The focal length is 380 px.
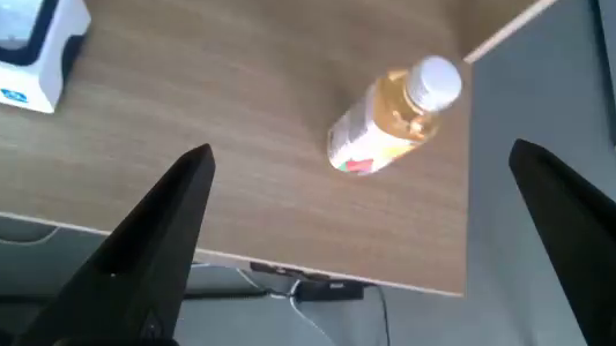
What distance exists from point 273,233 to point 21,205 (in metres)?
0.221

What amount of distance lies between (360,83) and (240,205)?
0.218 m

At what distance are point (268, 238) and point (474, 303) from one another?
109.8 cm

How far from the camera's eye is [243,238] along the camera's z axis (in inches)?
15.38

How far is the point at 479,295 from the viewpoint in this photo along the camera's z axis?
1248 mm

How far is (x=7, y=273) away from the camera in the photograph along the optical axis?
32.89 inches

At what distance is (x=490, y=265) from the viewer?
128.8 cm

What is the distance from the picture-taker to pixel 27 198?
0.333 meters

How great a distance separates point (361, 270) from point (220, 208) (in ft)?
0.570

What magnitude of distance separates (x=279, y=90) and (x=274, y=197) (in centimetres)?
12.5

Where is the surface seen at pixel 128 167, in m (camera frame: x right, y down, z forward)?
(-0.169, -0.005, 0.366)

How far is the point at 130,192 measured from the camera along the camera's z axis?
362 mm

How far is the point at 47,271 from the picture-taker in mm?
857

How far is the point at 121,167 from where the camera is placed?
36.4 centimetres

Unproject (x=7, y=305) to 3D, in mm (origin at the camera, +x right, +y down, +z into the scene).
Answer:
(-631, 280, 825)

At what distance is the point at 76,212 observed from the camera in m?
0.344

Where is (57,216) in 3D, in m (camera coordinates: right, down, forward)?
(-0.217, 0.038, 0.338)

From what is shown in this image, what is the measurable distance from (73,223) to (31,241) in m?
0.664
